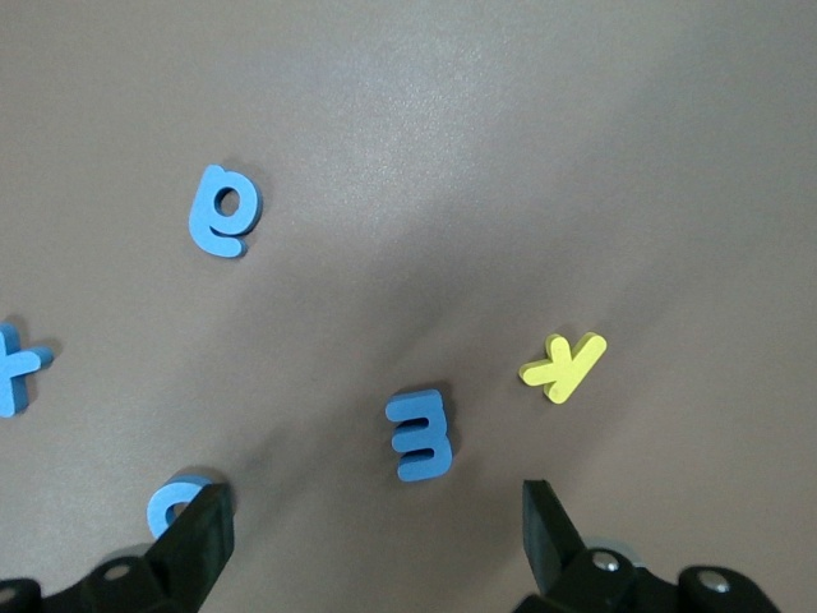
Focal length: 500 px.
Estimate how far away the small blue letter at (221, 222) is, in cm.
19.0
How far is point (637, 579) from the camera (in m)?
0.100
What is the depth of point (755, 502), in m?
0.222
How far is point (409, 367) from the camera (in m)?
0.207
